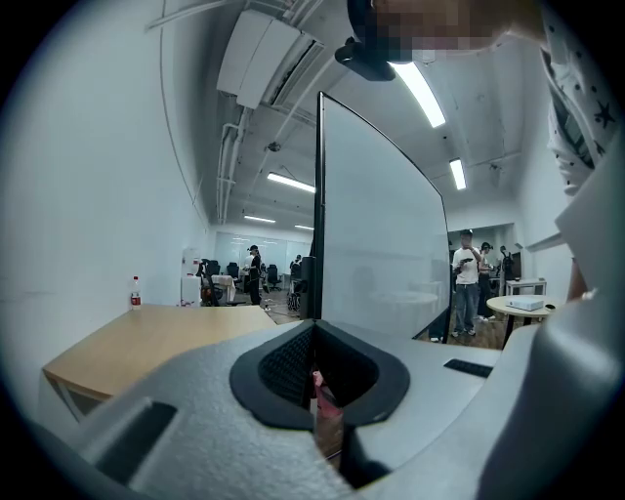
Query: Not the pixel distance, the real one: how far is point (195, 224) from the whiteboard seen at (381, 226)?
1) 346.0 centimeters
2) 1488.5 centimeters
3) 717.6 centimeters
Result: 1)
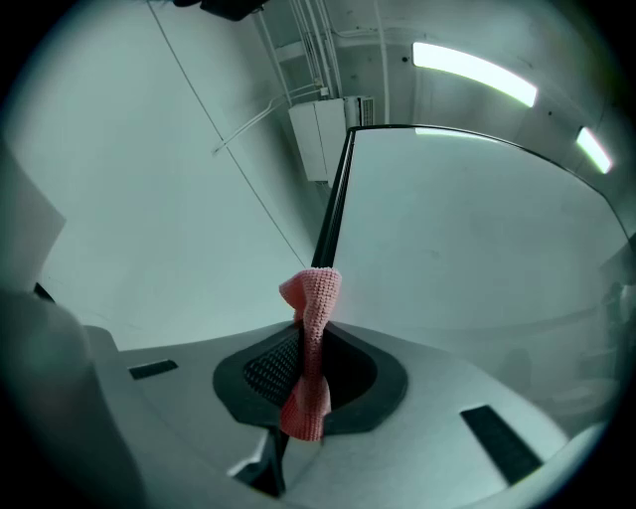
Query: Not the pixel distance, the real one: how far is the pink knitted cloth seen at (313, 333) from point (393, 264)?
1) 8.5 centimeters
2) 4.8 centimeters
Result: 1)
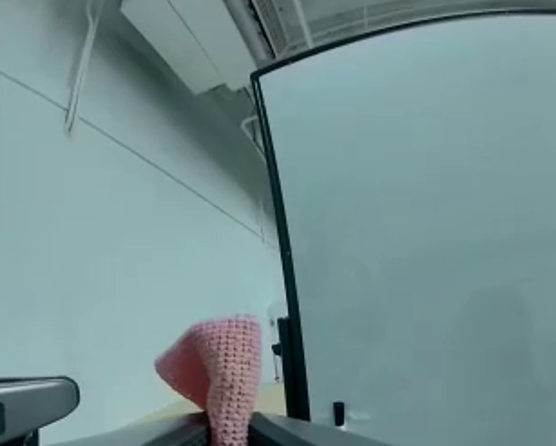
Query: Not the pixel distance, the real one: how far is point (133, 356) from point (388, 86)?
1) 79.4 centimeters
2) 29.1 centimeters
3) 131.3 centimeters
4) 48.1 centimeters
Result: 3)
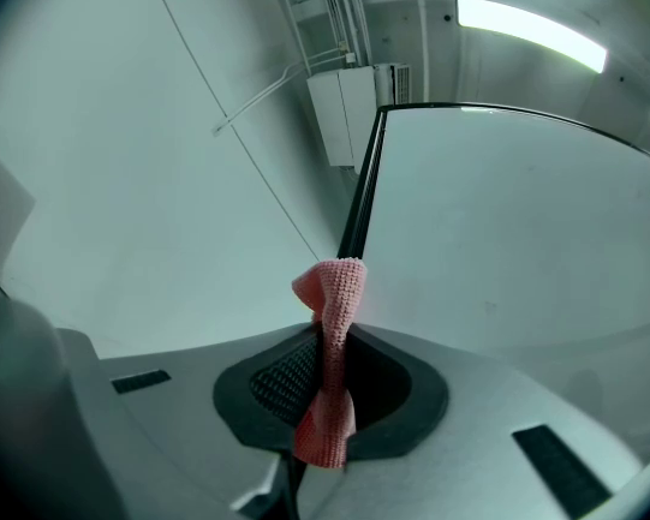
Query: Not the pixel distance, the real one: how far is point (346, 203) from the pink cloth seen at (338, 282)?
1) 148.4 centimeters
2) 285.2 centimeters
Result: 2)
